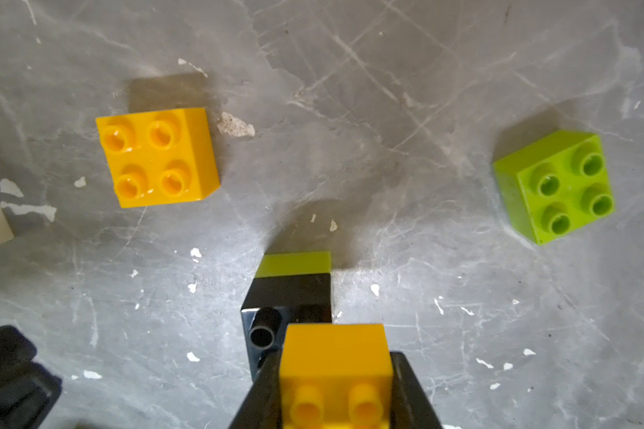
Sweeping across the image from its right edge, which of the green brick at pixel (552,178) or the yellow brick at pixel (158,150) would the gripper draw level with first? The green brick
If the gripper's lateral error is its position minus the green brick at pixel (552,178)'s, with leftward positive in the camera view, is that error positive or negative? Positive
